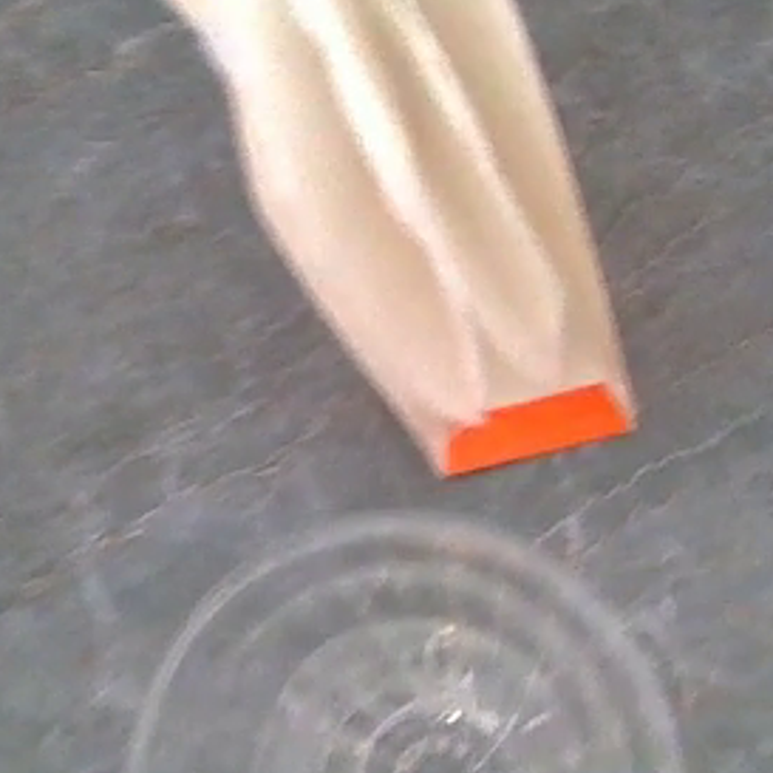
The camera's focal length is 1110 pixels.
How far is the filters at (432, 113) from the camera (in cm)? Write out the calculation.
True size ~ 6.5 cm
Edge pixels: (246, 181), (539, 74)
Size in the image = sqrt((539 - 246)**2 + (181 - 74)**2) = 312 px
Distance from the camera = focal length * true size / size in the image = 1110 * 6.5 / 312 = 23.1 cm
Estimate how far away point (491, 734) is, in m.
0.288
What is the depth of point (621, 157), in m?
0.320
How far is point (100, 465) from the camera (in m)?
0.329
